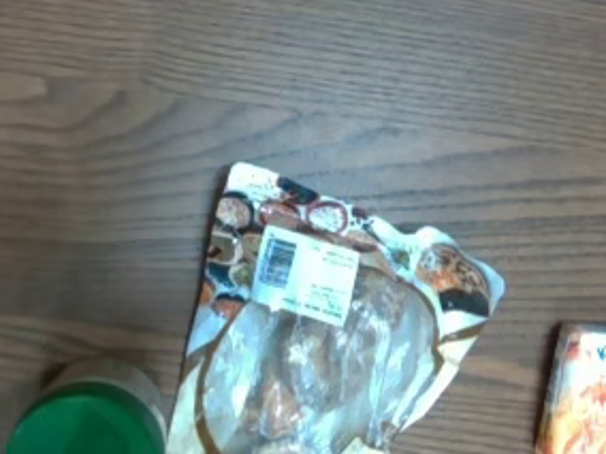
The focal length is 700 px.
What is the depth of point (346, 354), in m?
0.347
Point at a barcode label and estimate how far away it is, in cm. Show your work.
Position in the image: (310, 267)
Edge pixels: (260, 263), (352, 289)
Size in the image = sqrt((352 - 260)^2 + (289 - 263)^2) = 96 px
Real size ≈ 4.7 cm
Depth = focal length * real size / size in the image = 700 * 4.7 / 96 = 34.3 cm
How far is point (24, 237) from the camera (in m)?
0.356
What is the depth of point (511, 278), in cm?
38.4
